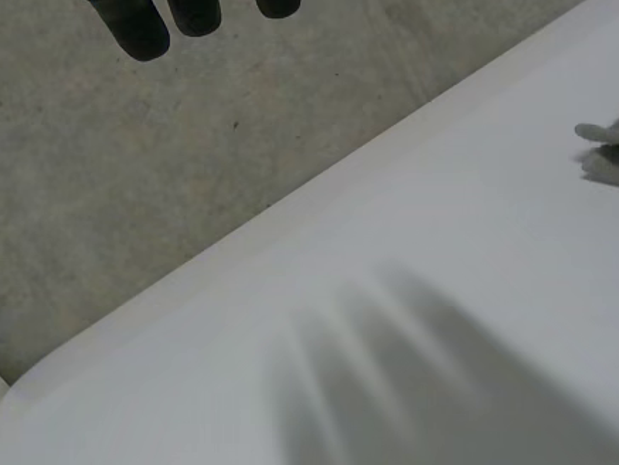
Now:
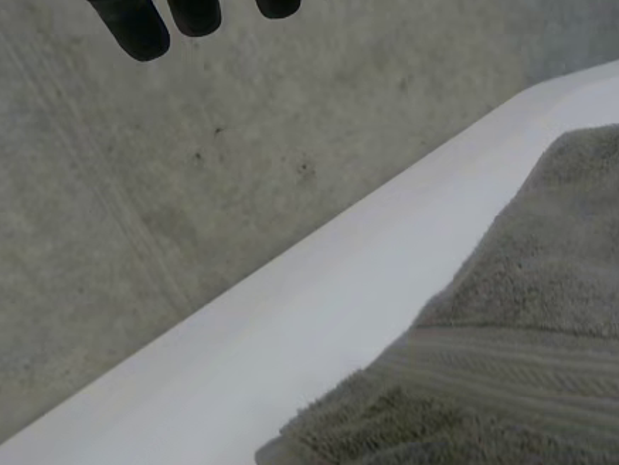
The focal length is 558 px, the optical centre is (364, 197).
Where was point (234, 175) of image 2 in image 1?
out of view
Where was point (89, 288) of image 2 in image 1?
[343, 73]
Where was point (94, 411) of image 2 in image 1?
[363, 167]
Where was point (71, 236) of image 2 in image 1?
[327, 24]
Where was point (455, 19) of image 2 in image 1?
out of view
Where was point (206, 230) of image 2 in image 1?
[439, 24]
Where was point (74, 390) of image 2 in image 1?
[334, 160]
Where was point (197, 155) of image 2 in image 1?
out of view
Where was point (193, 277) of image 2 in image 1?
[428, 68]
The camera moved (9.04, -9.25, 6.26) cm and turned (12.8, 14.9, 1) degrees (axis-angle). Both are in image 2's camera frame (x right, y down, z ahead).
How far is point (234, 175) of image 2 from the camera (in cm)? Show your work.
Match in image 1: out of view, so can't triangulate
Estimated depth ≈ 66.2 cm
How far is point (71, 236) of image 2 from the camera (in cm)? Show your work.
Match in image 1: (327, 24)
Lens distortion: small
Corrected for the turn = (327, 24) rotated by (-12.8, -14.9, -1) degrees = (178, 151)
Parallax in x = 178 − 71 = 107 px
Pixels from centre = 178 − 364 = -186 px
Depth = (focal length × move right − pixels from centre × move ahead) ÷ parallax = (558 × 9.04 − (-186) × 6.26) ÷ 107 = (5044.32 − (-1164.36)) ÷ 107 = 6208.68 ÷ 107 = 58.0 cm
